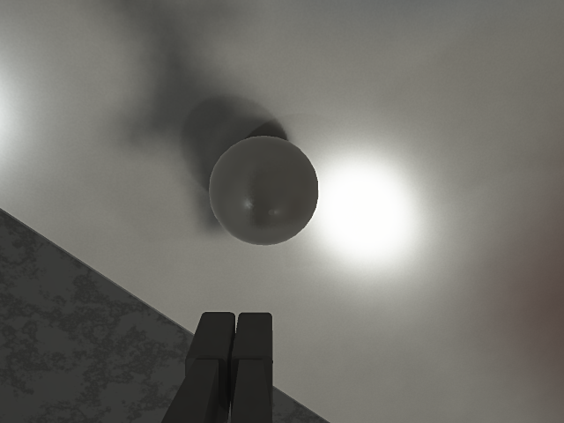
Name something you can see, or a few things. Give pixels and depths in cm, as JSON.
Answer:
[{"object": "ball", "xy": [263, 190], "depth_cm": 14.0}]

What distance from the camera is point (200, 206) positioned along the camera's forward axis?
0.178 meters

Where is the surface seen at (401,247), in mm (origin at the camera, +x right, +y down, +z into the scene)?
(53, 16, 201)

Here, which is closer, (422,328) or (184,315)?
(184,315)

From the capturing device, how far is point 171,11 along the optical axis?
0.150 metres

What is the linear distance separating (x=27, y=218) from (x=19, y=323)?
0.823 meters

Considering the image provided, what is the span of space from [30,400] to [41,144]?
97.7 cm

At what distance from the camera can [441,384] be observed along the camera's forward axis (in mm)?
239

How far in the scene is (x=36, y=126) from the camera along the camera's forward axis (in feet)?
0.514

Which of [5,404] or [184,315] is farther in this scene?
[5,404]

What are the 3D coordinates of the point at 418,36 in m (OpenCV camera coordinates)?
(0.050, -0.064, 0.166)

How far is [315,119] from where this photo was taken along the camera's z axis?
17.2 cm

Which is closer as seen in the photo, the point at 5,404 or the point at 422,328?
the point at 422,328

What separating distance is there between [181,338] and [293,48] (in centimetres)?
85.6

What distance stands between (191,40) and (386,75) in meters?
0.072

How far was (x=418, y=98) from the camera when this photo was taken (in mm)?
175

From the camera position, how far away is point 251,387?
0.103 meters

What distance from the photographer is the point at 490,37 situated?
0.171m
